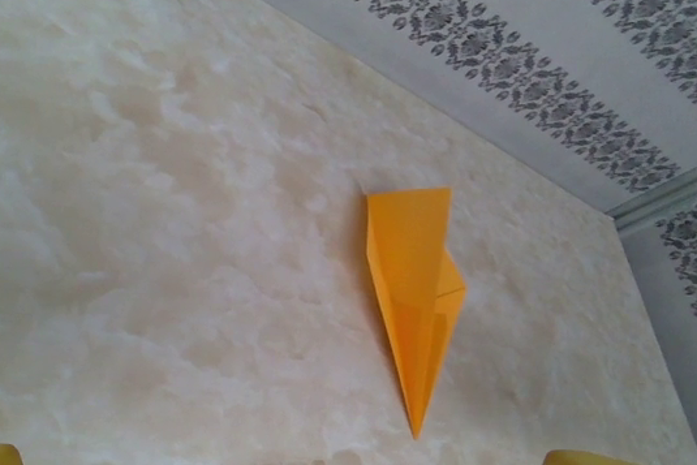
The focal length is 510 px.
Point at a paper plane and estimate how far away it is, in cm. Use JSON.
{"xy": [416, 297], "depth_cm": 38.5}
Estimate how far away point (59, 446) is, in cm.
23.8
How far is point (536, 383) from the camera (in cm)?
49.0
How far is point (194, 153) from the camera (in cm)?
36.1
